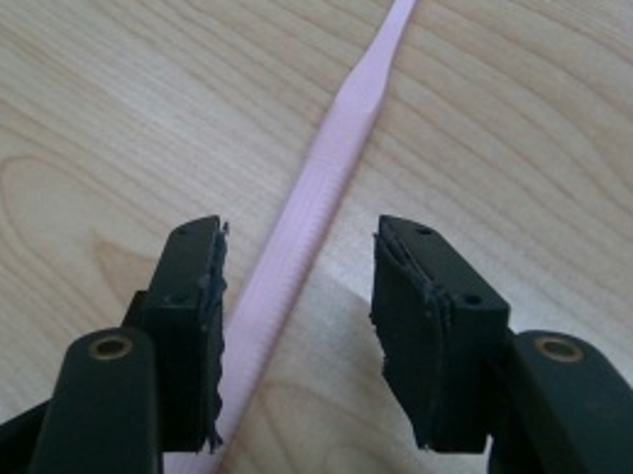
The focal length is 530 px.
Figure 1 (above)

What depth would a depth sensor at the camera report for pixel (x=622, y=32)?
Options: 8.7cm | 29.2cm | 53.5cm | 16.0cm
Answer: 16.0cm
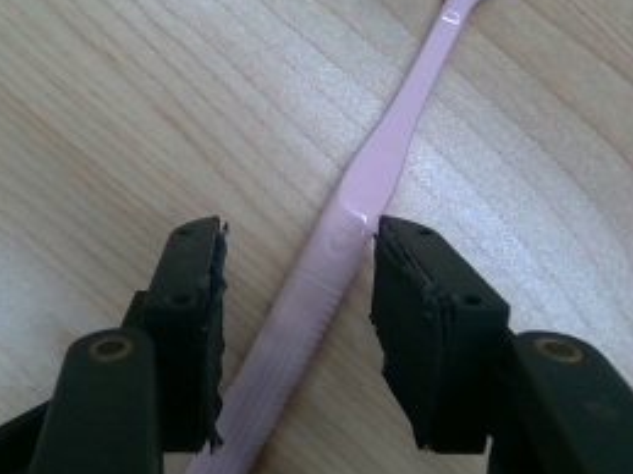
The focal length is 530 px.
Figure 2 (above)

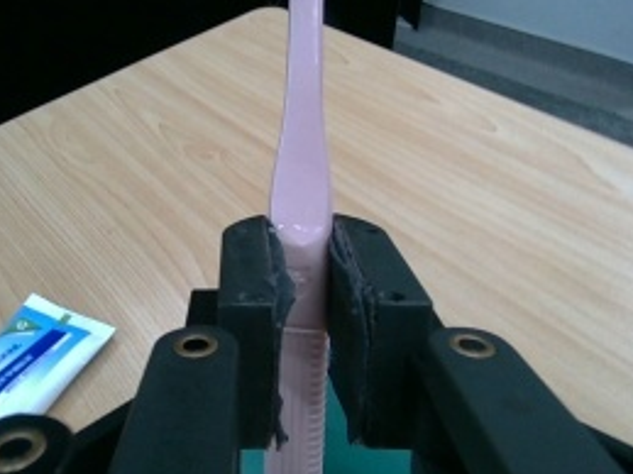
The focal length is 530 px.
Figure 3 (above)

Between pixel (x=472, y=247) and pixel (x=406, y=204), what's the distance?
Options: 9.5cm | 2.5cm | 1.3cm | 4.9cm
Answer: 4.9cm
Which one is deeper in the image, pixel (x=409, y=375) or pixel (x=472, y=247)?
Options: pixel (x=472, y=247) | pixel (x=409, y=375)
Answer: pixel (x=472, y=247)
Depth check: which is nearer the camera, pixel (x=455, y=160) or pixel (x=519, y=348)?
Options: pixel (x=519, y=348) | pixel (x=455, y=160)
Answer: pixel (x=519, y=348)
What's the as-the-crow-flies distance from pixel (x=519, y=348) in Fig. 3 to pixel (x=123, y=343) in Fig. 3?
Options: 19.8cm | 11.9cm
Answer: 19.8cm
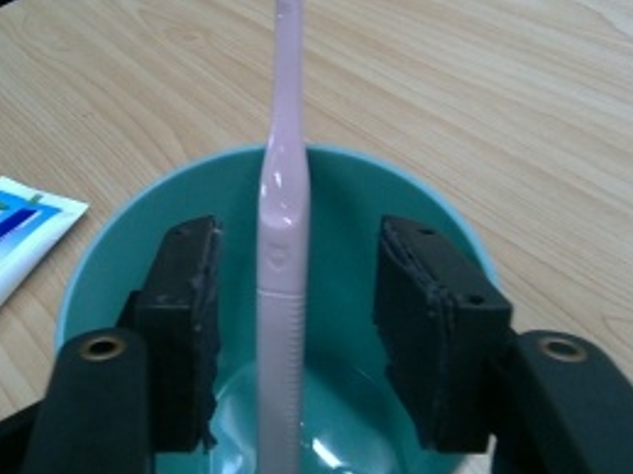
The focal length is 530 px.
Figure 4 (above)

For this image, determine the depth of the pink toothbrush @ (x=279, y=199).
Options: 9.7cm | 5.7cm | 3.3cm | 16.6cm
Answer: 9.7cm
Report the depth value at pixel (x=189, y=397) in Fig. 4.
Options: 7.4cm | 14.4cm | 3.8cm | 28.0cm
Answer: 7.4cm
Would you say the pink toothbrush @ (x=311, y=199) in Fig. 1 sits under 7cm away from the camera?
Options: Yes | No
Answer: No
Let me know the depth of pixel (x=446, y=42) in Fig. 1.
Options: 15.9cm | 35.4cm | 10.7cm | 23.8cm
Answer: 15.9cm
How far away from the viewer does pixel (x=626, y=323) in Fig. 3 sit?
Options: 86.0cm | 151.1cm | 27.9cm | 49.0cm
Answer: 27.9cm
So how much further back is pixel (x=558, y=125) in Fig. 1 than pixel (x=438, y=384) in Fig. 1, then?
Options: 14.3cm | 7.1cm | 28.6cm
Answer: 7.1cm
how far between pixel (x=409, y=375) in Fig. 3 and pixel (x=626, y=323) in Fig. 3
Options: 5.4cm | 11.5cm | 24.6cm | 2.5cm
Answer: 24.6cm
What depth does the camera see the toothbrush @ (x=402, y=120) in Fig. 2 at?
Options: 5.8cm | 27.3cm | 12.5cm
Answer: 12.5cm
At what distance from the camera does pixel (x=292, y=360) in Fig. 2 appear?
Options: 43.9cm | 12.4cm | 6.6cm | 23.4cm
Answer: 12.4cm
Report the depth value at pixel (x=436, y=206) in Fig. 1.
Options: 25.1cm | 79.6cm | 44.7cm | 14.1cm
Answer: 14.1cm
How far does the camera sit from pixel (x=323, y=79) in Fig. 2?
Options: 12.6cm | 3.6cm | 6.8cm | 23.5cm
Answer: 12.6cm
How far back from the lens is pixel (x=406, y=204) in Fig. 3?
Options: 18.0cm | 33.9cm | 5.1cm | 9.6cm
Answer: 33.9cm
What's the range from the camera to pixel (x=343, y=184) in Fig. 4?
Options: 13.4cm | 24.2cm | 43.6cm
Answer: 13.4cm
